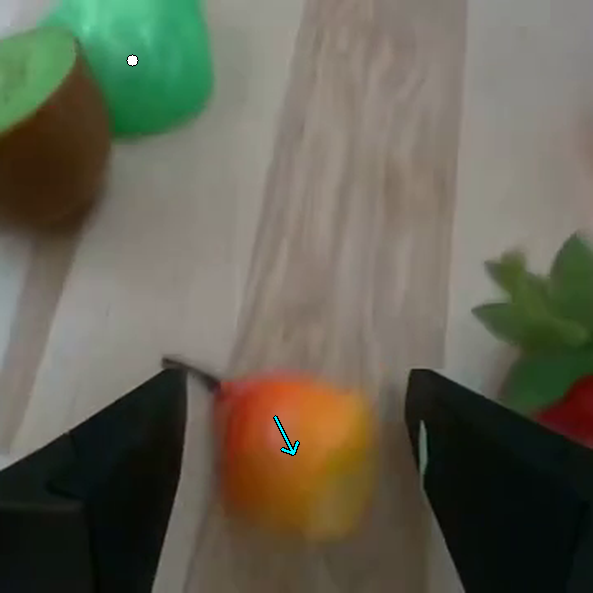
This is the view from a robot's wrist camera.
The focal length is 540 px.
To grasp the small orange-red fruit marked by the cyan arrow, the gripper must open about 3 cm.
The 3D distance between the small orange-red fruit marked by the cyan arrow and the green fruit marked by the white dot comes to 10 cm.
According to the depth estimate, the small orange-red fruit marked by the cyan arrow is 10 cm from the camera.
